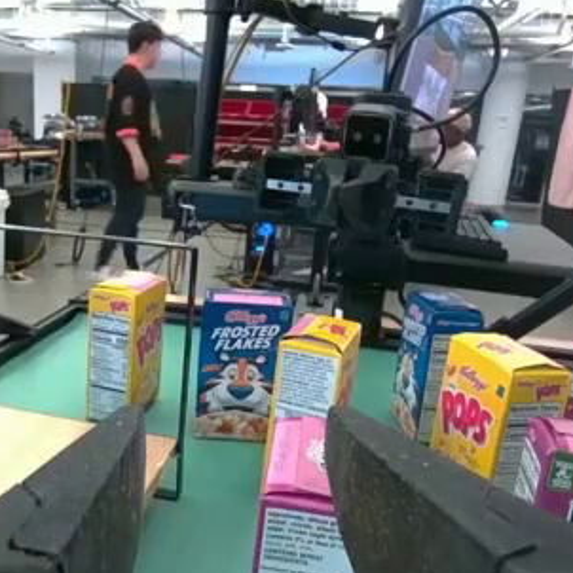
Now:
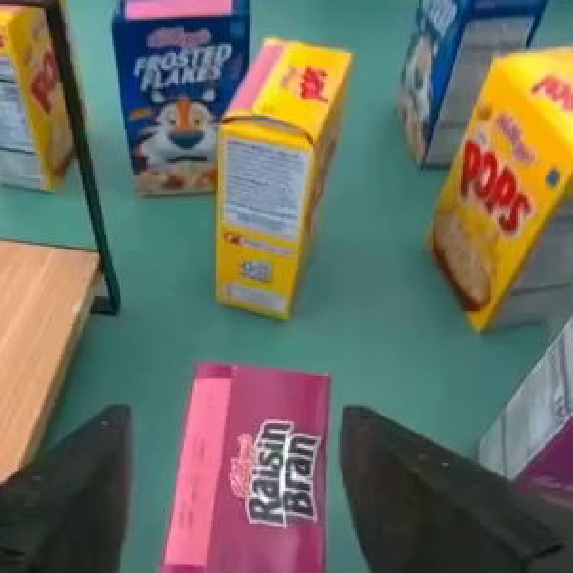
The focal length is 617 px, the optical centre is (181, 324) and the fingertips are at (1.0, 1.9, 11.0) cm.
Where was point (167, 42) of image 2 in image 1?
[238, 319]
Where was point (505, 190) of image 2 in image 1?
[473, 413]
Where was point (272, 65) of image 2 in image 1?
[312, 320]
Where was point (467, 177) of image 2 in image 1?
[447, 416]
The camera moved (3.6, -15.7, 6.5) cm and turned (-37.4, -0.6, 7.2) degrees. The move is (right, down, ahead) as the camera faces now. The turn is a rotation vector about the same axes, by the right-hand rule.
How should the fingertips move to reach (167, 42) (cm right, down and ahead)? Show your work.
Match in image 1: (238, 319)
Lens distortion: small
Corrected for the turn = (238, 319) rotated by (37.4, 0.6, -7.2) degrees = (229, -166)
Parallax in y = -166 − 42 = -208 px
Pixels from centre = -166 − 324 = -490 px
Depth = (focal length × move down − pixels from centre × move ahead) / parallax = (617 × (-15.7) − (-490) × 6.5) / (-208) = (-9686.9 − (-3185)) / (-208) = -6501.9 / (-208) = 31.3 cm
Right of the camera = (x − centre x) × depth / focal length = (167 − 181) × 31.3 / 617 = -0.7 cm
Down from the camera = (y − centre y) × depth / focal length = (42 − 324) × 31.3 / 617 = -14.3 cm
Offset = (right, down, depth) − fingertips = (-0.7, -14.3, 31.3) − (1.0, 1.9, 11.0) = (-1.7, -16.2, 20.3) cm
If I closed now, would that point be between the fingertips? no
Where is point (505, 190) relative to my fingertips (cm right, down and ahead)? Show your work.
Match in image 1: (473, 413)
Lens distortion: small
Corrected for the turn = (473, 413) rotated by (37.4, 0.6, -7.2) degrees = (509, -69)
Parallax in y = -69 − 190 = -259 px
Pixels from centre = -69 − 324 = -393 px
Depth = (focal length × move down − pixels from centre × move ahead) / parallax = (617 × (-15.7) − (-393) × 6.5) / (-259) = (-9686.9 − (-2554.5)) / (-259) = -7132.4 / (-259) = 27.5 cm
Right of the camera = (x − centre x) × depth / focal length = (505 − 181) × 27.5 / 617 = 14.4 cm
Down from the camera = (y − centre y) × depth / focal length = (190 − 324) × 27.5 / 617 = -6.0 cm
Offset = (right, down, depth) − fingertips = (14.4, -6.0, 27.5) − (1.0, 1.9, 11.0) = (13.4, -7.9, 16.5) cm
If I closed now, would that point be between the fingertips? no
